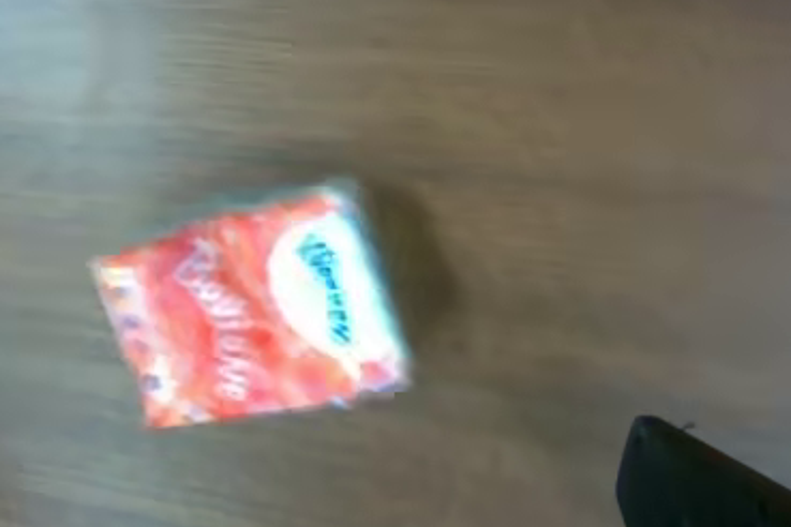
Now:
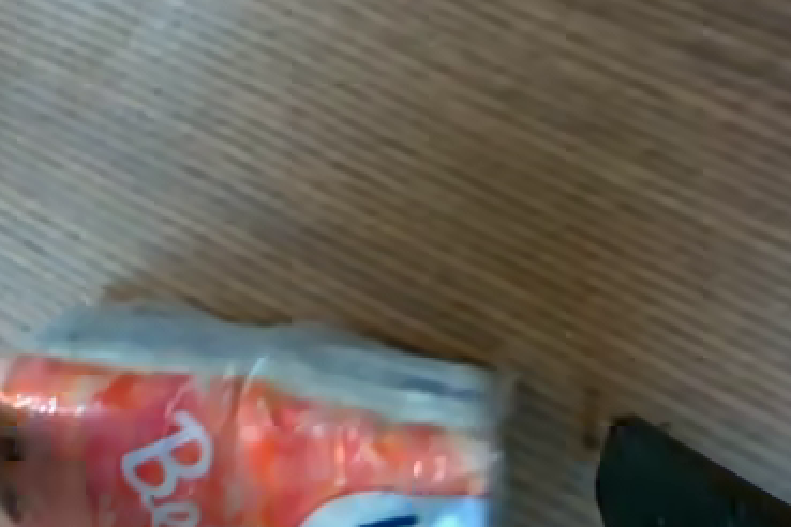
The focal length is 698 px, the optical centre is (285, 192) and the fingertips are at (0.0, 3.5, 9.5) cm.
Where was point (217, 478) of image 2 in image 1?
[221, 265]
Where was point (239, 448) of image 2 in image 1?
[227, 245]
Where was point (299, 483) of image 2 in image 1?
[258, 246]
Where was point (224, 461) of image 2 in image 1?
[222, 255]
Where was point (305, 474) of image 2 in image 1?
[260, 241]
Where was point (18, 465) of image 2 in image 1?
[124, 301]
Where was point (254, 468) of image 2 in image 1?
[237, 251]
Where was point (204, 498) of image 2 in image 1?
[218, 276]
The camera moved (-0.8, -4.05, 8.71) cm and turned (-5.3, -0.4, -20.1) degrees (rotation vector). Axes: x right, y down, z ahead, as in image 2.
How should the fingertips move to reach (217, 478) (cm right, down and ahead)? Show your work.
Same point in image 1: (221, 265)
Lens distortion: small
Without the rotation = (221, 265) rotated by (5.3, 0.4, 20.1) degrees = (216, 176)
Parallax in y = 176 - 478 = -302 px
Pixels from centre = 176 - 192 = -16 px
Depth = (focal length · move down - pixels from centre · move ahead) / parallax = (698 · (-4.05) - (-16) · 8.71) / (-302) = (-2826.9 - (-139.36)) / (-302) = -2687.54 / (-302) = 8.9 cm
Right of the camera = (x - centre x) · depth / focal length = (217 - 285) · 8.9 / 698 = -0.9 cm
Down from the camera = (y - centre y) · depth / focal length = (478 - 192) · 8.9 / 698 = 3.6 cm
From the fingertips = (right, down, depth) - fingertips = (-0.9, 3.6, 8.9) - (0.0, 3.5, 9.5) = (-0.9, 0.1, -0.6) cm
Between the fingers? yes
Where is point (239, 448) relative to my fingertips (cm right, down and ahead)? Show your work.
Same point in image 1: (227, 245)
Lens distortion: small
Without the rotation = (227, 245) rotated by (5.3, 0.4, 20.1) degrees = (228, 159)
Parallax in y = 159 - 448 = -289 px
Pixels from centre = 159 - 192 = -33 px
Depth = (focal length · move down - pixels from centre · move ahead) / parallax = (698 · (-4.05) - (-33) · 8.71) / (-289) = (-2826.9 - (-287.43)) / (-289) = -2539.47 / (-289) = 8.8 cm
Right of the camera = (x - centre x) · depth / focal length = (239 - 285) · 8.8 / 698 = -0.6 cm
Down from the camera = (y - centre y) · depth / focal length = (448 - 192) · 8.8 / 698 = 3.2 cm
From the fingertips = (right, down, depth) - fingertips = (-0.6, 3.2, 8.8) - (0.0, 3.5, 9.5) = (-0.6, -0.3, -0.7) cm
Between the fingers? yes
